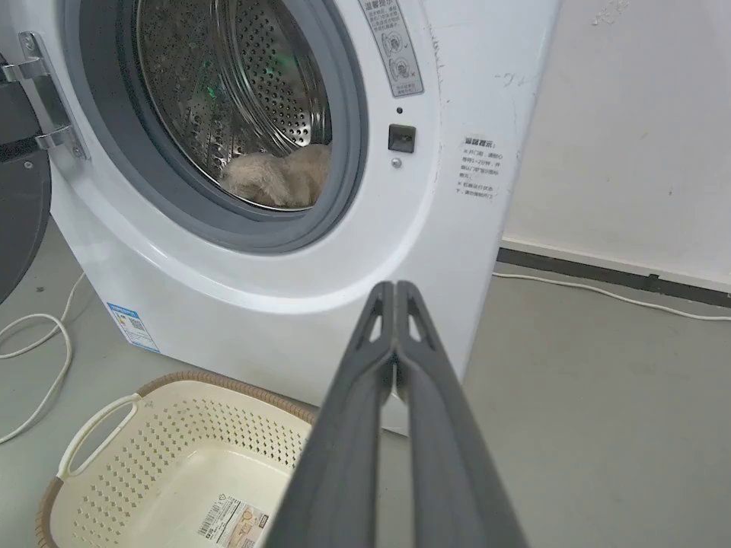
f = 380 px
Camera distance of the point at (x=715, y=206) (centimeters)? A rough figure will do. It's about 68 centimeters away.
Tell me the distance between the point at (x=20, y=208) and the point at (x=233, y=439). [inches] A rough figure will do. 16 inches or so.
